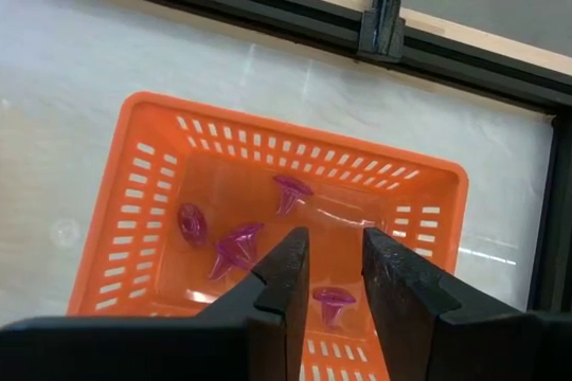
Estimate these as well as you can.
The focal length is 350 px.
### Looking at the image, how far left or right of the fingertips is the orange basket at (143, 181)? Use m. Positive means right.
-0.089

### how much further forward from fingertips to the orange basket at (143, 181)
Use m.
0.056

